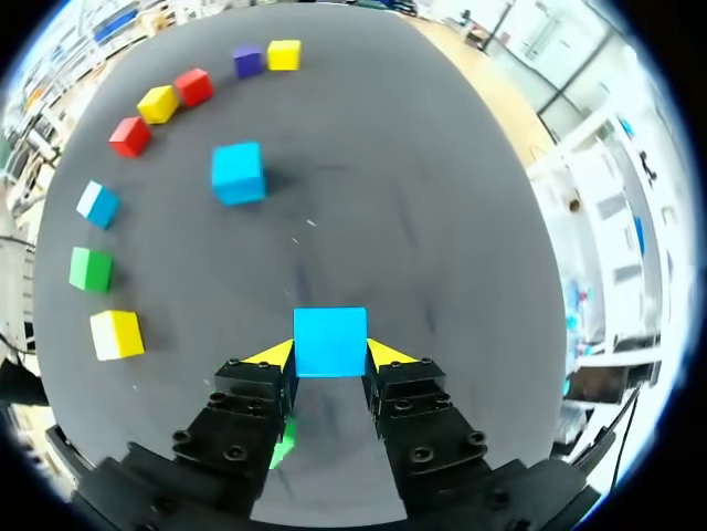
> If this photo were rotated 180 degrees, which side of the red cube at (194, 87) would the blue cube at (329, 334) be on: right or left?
Left.
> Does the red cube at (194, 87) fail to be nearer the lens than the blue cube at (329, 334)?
Yes.
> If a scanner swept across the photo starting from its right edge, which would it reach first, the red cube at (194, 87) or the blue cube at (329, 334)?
The blue cube.
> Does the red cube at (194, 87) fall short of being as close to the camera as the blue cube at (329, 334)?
Yes.
